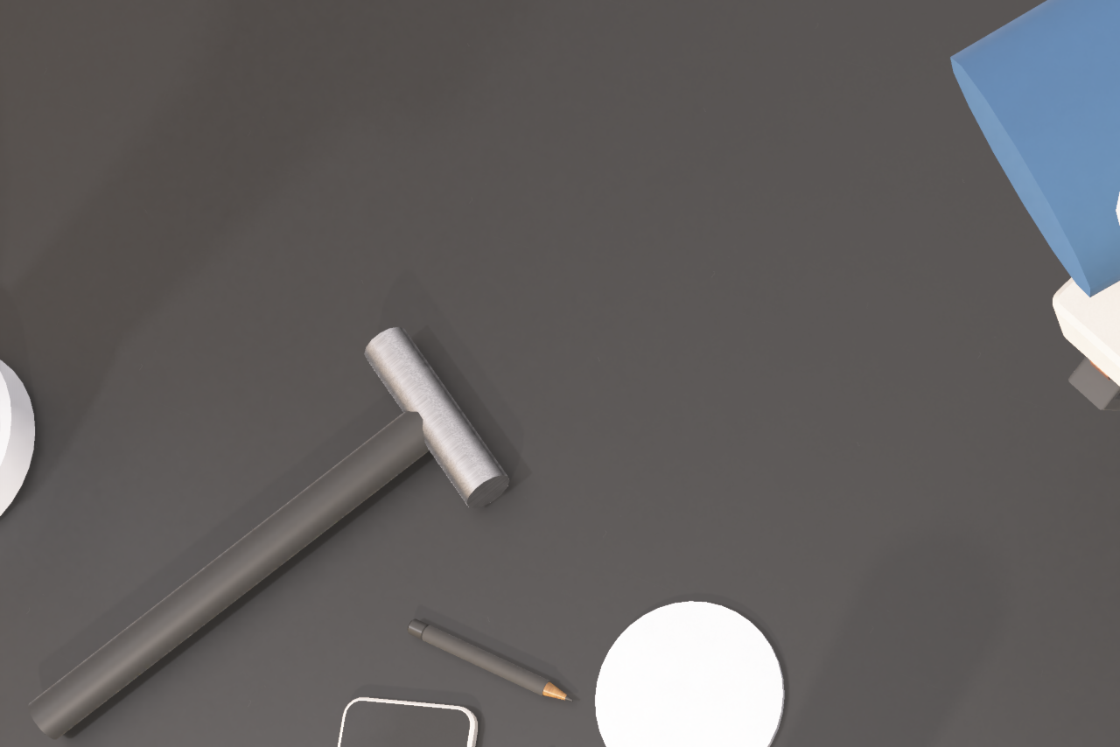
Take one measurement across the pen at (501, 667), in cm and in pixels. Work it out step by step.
True size ≈ 10.1 cm
Edge pixels: (408, 624), (573, 700)
Size in pixels = sqrt((573 - 408)^2 + (700 - 624)^2) = 182 px
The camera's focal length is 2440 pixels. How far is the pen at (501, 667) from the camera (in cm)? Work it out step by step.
Distance = focal length * true size / size in pixels = 2440 * 10.1 / 182 = 135.4 cm
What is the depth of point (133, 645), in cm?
133.1
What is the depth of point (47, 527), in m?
1.401
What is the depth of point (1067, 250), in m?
0.839
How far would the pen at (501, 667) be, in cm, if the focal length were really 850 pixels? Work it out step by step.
Distance = focal length * true size / size in pixels = 850 * 10.1 / 182 = 47.2 cm
